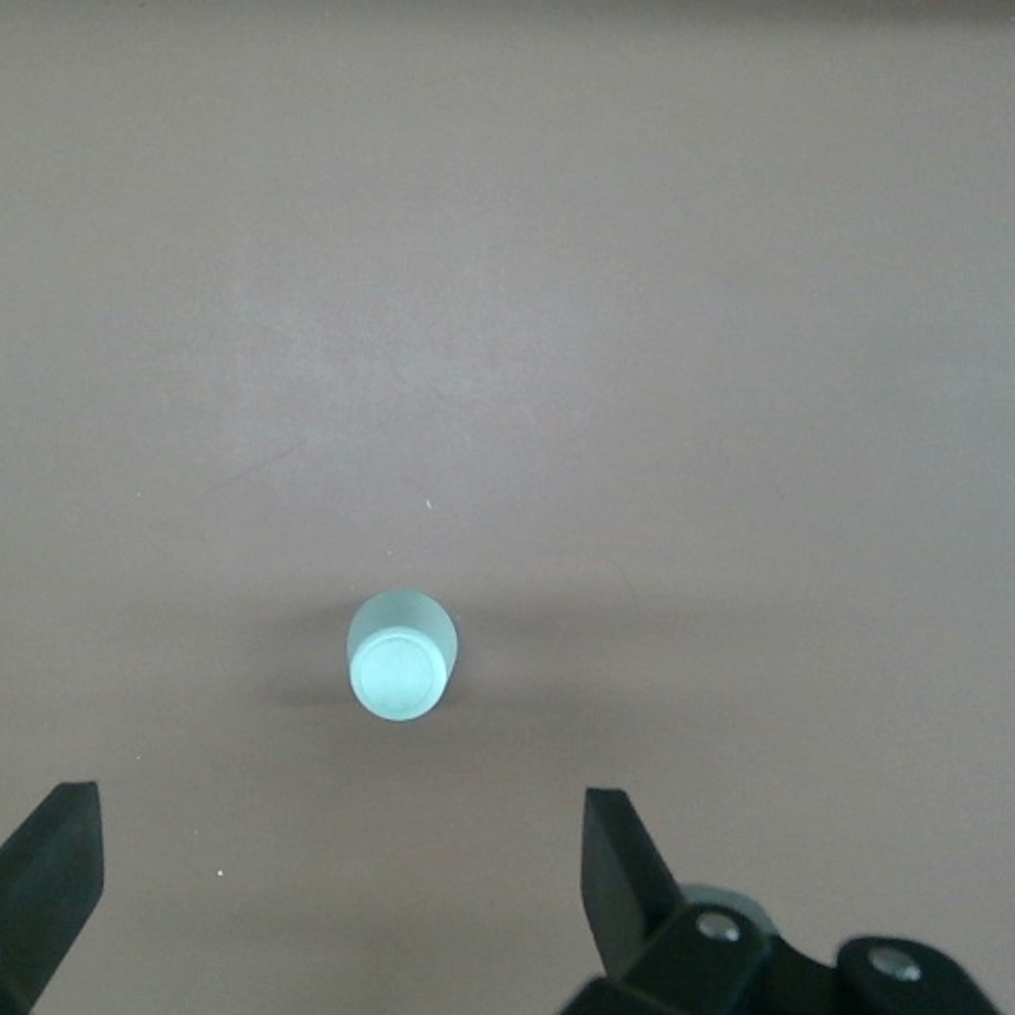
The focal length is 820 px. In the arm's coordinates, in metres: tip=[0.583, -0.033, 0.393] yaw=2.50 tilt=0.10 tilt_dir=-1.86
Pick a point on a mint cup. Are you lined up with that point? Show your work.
Mint cup: pixel (402, 635)
Where the gripper would land: (403, 583)
Gap right in the picture ≈ 0.001 m
Gap up in the picture ≈ -0.020 m
Picture right, in the arm's axes = (cos(yaw), sin(yaw)) = (cos(2.50), sin(2.50)) = (-0.801, 0.598)
Picture up, in the arm's axes = (-sin(yaw), cos(yaw)) = (-0.598, -0.801)
Move = gap right * picture right + gap up * picture up = 0.001 * (-0.801, 0.598) + (-0.020) * (-0.598, -0.801) = (0.011, 0.017) m
New position = tip + move = (0.583, -0.033) + (0.011, 0.017) = (0.594, -0.016) m
Length of the move = sqrt(0.011^2 + 0.017^2) = 0.02025 m
Lined up (within 0.02 m)? 0.02025 >= 0.02, so no
